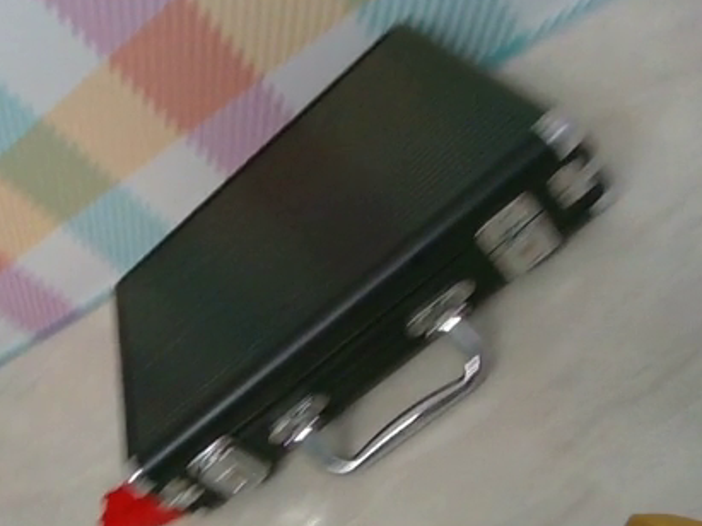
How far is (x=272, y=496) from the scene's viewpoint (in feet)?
1.23

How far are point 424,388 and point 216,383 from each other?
11.1 cm

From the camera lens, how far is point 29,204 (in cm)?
61.6

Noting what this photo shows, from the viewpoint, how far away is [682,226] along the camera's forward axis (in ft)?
1.08

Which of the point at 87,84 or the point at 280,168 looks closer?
the point at 280,168

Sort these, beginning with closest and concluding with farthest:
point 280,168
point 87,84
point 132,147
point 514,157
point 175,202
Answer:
point 514,157, point 280,168, point 87,84, point 132,147, point 175,202

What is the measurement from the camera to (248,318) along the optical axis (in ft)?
1.23

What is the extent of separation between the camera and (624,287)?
1.075 ft

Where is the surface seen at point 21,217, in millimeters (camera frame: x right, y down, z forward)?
(-323, -46, 628)

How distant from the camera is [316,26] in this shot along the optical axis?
50.5 cm

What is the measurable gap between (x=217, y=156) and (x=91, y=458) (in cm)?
27.6

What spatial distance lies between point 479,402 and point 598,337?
0.204 feet

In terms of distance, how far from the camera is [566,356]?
0.32 m

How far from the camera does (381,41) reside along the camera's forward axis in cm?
46.8

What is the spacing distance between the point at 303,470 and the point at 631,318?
18.6cm

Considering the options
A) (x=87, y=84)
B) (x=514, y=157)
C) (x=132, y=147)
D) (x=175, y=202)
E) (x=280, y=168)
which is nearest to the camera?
(x=514, y=157)

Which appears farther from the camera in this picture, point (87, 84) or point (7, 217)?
point (7, 217)

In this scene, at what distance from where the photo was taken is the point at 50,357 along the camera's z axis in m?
0.66

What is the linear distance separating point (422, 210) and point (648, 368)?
12.1 centimetres

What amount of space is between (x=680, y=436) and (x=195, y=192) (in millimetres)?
451

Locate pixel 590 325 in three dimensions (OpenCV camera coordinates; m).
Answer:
(0.110, 0.029, 0.326)

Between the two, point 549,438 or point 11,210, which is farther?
point 11,210

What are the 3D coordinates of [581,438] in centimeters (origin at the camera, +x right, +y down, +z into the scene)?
(9.7, 7.5, 29.5)
